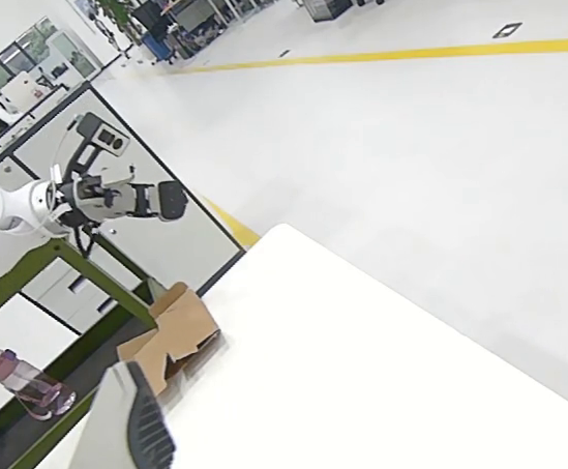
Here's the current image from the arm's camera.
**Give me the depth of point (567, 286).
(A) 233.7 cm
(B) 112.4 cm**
B

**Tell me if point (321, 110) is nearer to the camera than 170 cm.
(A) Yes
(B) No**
B

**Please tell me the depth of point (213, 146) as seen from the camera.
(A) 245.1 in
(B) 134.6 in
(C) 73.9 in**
B

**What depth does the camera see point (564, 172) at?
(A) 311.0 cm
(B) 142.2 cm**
B

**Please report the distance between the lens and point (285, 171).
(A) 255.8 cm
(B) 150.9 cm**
A

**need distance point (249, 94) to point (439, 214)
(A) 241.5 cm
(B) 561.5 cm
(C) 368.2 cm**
A

